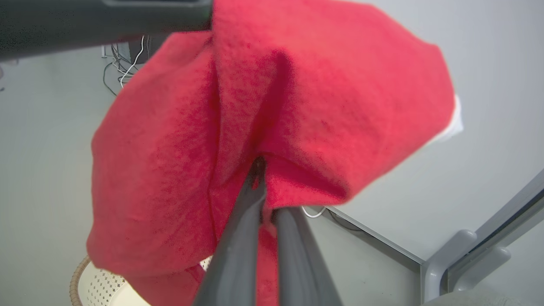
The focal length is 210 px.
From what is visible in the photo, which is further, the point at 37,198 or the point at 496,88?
the point at 37,198

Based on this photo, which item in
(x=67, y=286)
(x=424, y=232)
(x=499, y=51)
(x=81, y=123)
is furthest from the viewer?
(x=81, y=123)

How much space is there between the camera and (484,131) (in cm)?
43.3

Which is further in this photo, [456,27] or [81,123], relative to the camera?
[81,123]

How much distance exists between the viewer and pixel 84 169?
28.18 inches

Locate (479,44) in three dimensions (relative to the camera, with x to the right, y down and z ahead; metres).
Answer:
(0.399, -0.208, 0.387)

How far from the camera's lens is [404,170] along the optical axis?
1.811ft

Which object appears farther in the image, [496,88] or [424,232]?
[424,232]

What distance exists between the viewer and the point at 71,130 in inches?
34.02

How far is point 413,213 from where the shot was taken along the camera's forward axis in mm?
579

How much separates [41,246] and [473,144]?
104.7 cm

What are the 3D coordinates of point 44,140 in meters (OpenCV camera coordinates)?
(-0.893, -0.049, 0.782)

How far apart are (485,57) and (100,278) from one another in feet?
2.803

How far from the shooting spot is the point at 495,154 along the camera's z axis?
436mm

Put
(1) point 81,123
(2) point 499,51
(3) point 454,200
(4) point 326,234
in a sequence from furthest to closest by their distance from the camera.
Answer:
(1) point 81,123
(4) point 326,234
(3) point 454,200
(2) point 499,51

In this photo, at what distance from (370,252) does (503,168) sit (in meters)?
0.430

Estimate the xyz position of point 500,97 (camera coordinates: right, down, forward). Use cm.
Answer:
(45.1, -11.0, 39.9)

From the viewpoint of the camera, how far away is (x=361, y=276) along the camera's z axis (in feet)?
2.044

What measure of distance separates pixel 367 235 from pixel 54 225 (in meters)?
0.955

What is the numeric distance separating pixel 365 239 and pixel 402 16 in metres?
0.663

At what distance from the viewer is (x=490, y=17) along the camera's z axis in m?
0.365

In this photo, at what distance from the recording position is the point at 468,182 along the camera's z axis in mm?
482

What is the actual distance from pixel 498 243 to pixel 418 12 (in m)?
0.575
